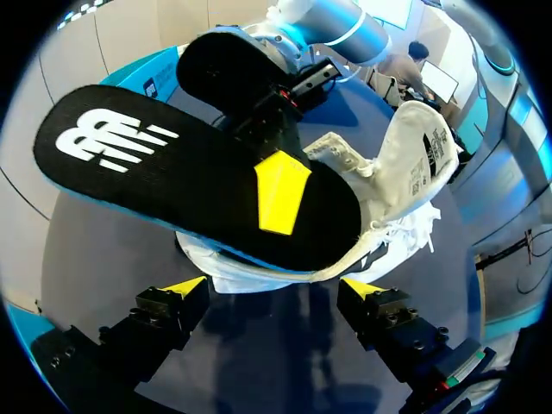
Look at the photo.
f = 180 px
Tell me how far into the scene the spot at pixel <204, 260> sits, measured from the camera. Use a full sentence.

Measured from the camera, the spot at pixel <204, 260> is 10.5 cm away.

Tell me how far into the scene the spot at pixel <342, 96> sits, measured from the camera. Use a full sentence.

Measured from the camera, the spot at pixel <342, 96> is 39.5 cm away.

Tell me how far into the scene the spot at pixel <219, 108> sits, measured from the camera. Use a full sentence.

Measured from the camera, the spot at pixel <219, 108> is 13.2 cm away.

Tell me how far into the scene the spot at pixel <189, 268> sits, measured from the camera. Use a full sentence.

Measured from the camera, the spot at pixel <189, 268> is 18.2 cm away.

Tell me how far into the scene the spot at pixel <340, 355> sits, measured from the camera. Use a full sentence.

Measured from the camera, the spot at pixel <340, 355> is 14.2 cm away.

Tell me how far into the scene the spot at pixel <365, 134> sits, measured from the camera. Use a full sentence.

Measured from the camera, the spot at pixel <365, 134> is 31.3 cm away.

